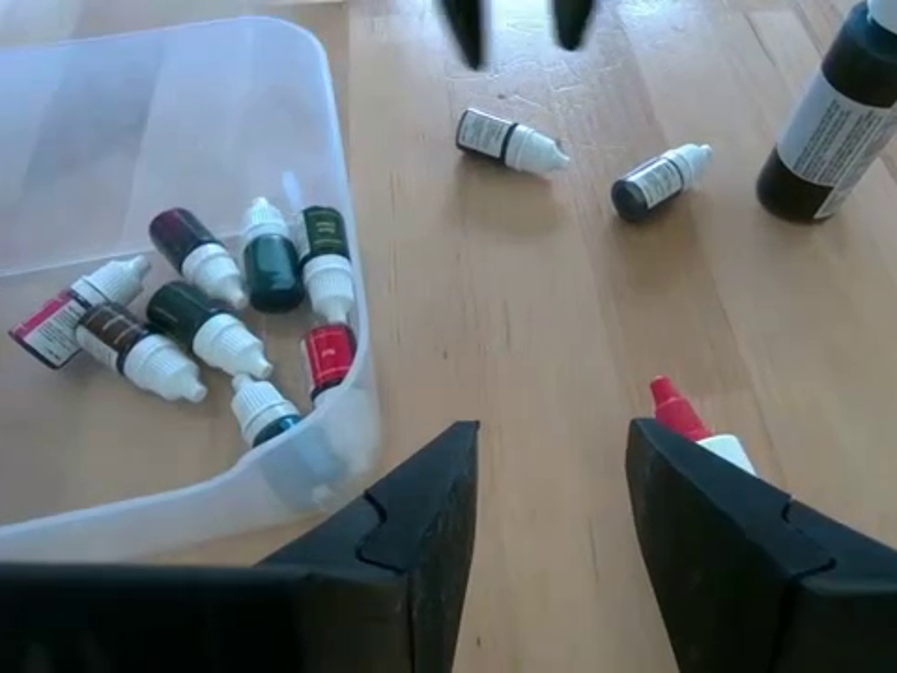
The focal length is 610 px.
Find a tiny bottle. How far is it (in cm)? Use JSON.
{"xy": [116, 339], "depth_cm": 19.6}
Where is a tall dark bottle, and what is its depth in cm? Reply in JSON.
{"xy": [894, 49], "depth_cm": 18.4}
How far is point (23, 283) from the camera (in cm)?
23.0
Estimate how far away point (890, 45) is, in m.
0.185
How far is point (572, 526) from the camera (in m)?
0.189
